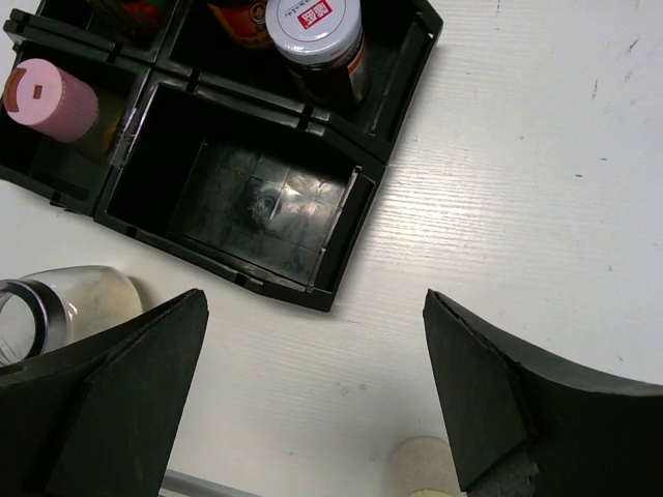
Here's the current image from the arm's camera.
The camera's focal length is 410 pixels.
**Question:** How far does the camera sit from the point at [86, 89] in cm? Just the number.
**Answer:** 29.0

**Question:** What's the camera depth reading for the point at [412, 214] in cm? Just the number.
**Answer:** 32.9

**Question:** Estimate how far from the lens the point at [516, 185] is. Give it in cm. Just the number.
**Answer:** 31.7

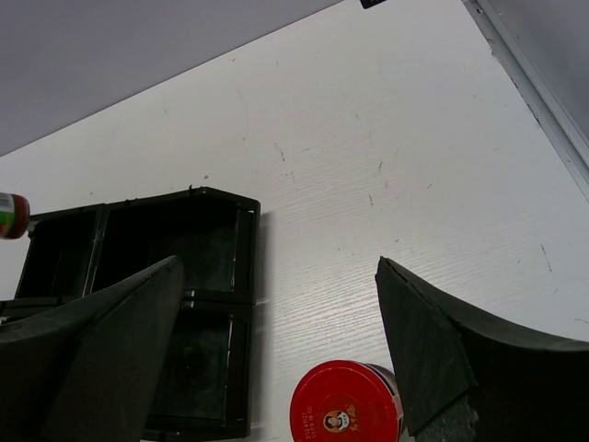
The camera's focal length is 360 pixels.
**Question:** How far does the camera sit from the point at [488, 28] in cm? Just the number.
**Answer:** 44.2

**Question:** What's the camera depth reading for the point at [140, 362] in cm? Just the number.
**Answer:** 10.9

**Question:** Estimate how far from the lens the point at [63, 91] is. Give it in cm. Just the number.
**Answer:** 58.8

